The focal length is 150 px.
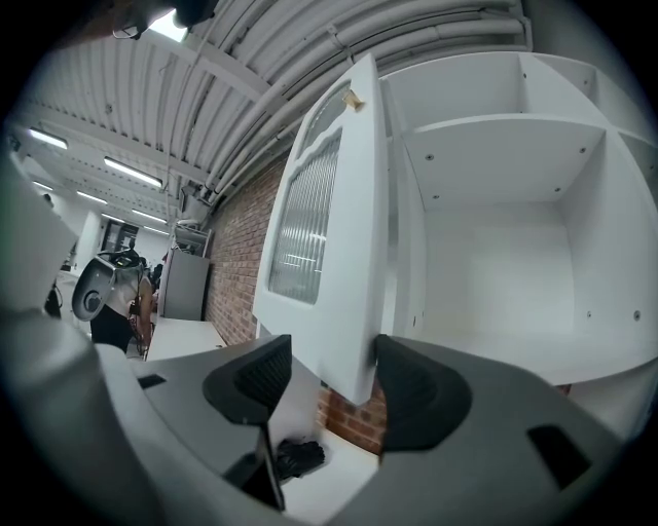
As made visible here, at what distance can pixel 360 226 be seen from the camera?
11.1cm

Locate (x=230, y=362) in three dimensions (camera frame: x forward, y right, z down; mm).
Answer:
(50, -42, 42)

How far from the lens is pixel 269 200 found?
3.693 feet

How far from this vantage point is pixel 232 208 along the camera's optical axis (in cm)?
181.1

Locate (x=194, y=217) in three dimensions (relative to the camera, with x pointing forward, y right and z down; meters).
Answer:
(2.934, -3.283, -1.011)

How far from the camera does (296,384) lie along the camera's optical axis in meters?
0.364

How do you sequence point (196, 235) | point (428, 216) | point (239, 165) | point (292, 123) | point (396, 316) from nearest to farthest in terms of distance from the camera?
point (396, 316) < point (428, 216) < point (292, 123) < point (239, 165) < point (196, 235)

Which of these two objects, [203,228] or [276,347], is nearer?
[276,347]

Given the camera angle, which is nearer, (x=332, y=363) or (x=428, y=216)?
(x=332, y=363)

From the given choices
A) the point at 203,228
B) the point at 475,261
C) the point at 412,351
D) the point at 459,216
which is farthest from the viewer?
the point at 203,228

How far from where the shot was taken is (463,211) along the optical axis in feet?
1.017

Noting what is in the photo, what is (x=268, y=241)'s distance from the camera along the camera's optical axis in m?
0.314

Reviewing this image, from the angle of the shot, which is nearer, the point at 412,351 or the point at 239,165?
the point at 412,351

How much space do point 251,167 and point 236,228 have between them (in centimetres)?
72.6

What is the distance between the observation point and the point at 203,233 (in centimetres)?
208.2

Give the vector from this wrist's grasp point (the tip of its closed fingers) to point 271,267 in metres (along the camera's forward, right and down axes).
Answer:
(0.184, -0.110, -0.037)

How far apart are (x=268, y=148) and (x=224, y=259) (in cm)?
123.4

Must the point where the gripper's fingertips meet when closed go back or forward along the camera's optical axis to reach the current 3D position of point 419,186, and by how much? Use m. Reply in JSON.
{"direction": "forward", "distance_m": 0.190}

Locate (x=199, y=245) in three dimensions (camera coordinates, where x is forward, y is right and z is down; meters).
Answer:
(2.194, -2.272, -0.248)

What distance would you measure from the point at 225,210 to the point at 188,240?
2.783 ft

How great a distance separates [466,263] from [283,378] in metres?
0.402

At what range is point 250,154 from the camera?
1292 millimetres

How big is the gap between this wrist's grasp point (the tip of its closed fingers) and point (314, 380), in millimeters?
461

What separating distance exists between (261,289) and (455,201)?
0.488 meters

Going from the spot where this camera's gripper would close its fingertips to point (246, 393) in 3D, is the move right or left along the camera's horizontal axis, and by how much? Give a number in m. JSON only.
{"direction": "left", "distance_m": 0.029}

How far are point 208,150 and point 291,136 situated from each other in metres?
1.495

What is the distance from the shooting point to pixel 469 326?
0.258 metres
